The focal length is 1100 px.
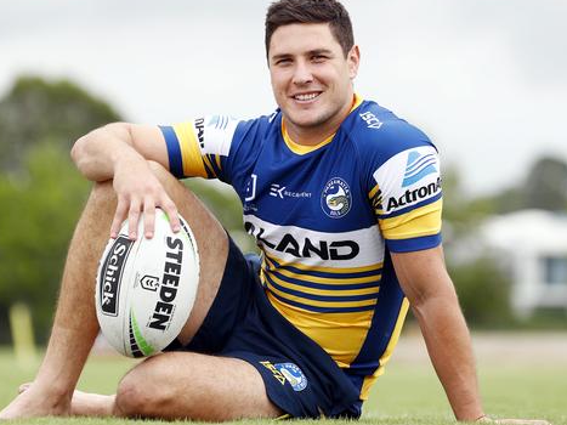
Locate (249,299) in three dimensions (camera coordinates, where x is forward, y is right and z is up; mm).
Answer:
(4914, -152, -389)

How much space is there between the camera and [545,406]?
771cm

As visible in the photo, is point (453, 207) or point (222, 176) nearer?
point (222, 176)

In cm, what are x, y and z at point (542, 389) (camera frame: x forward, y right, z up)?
(1095, 257, -176)

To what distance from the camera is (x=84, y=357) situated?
4.76 m

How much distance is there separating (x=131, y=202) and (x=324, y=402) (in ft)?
4.03

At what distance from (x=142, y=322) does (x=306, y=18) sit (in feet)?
4.85

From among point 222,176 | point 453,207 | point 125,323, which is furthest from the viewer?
point 453,207

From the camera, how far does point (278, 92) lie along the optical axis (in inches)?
188

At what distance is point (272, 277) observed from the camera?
4.99 metres

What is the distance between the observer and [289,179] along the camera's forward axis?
189 inches

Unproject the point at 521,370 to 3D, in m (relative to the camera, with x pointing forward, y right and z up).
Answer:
(18.61, 4.02, -2.68)

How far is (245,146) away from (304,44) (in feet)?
1.90

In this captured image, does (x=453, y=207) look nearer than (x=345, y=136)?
No

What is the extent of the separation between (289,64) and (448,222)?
137 ft

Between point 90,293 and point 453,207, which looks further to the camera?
point 453,207

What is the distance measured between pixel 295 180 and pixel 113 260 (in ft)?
2.93

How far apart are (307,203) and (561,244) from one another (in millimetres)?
56567

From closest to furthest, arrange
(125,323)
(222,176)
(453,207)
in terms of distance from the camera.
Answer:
(125,323), (222,176), (453,207)

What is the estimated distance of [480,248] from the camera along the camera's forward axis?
47.2 metres

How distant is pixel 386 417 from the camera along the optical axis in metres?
5.68

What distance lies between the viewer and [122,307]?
439 cm

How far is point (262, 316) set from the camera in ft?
16.0
